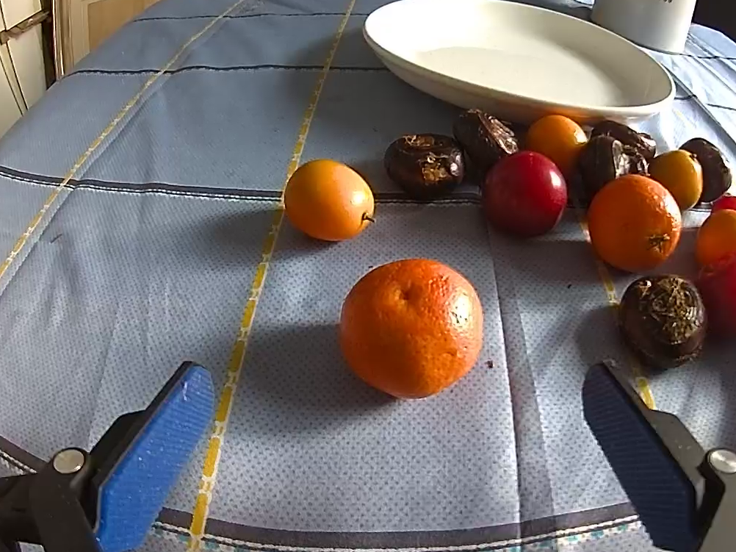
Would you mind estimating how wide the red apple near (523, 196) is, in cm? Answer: 4 centimetres.
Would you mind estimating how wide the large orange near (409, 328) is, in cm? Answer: 5 centimetres.
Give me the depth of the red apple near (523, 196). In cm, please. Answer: 20 centimetres.
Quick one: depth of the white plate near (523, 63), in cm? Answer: 37 centimetres.
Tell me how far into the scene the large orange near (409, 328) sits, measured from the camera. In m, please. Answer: 0.13 metres.
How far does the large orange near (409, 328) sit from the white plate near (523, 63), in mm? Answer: 318 millimetres.
